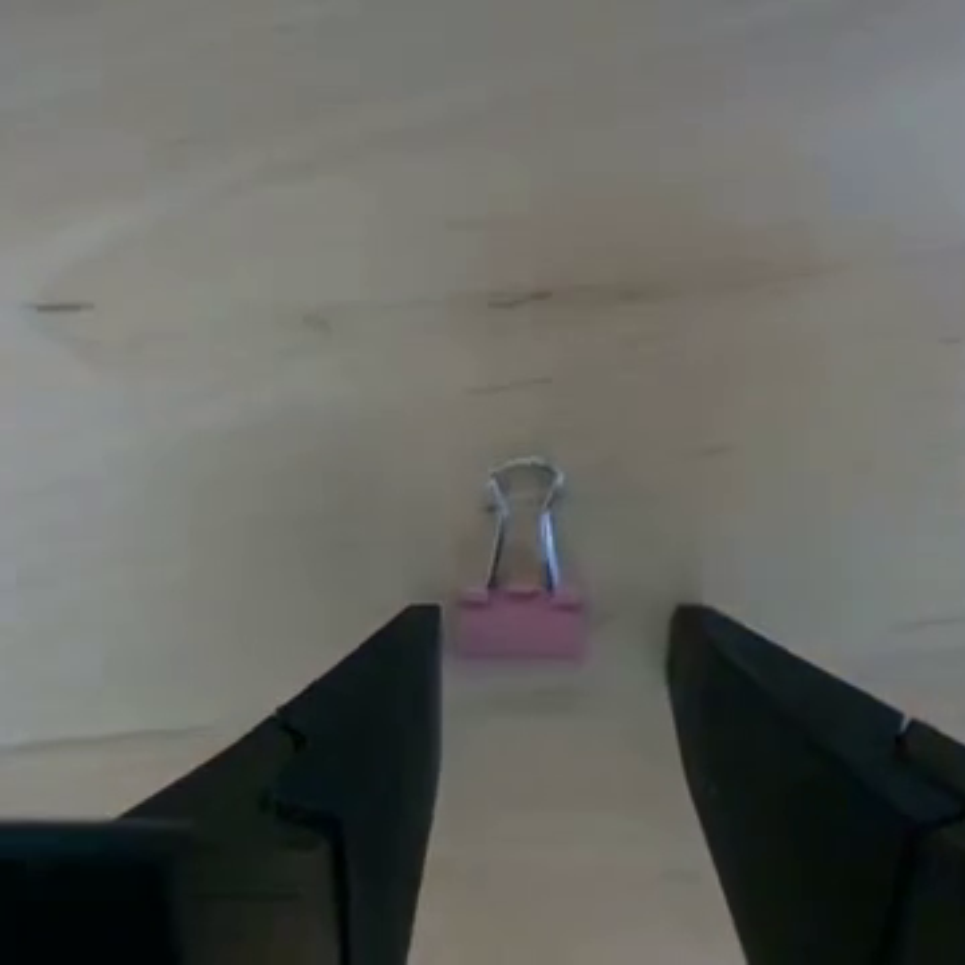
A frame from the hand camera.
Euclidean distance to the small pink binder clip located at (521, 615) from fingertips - 6 millimetres
